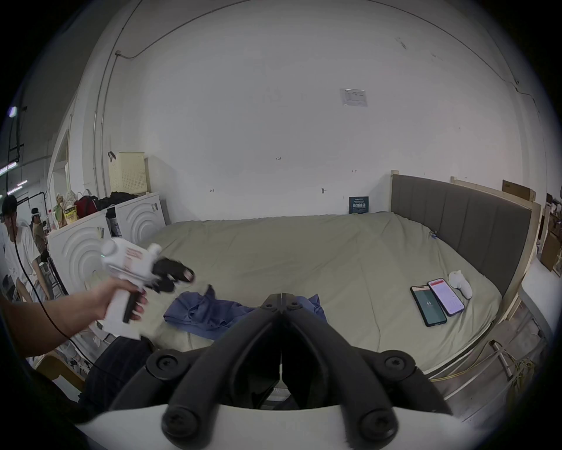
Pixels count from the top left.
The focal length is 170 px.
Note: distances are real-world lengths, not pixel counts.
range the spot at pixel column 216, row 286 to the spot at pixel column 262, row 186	98.6 centimeters.
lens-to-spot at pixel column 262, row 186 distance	136.0 centimeters.
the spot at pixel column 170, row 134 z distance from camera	128.7 centimeters.
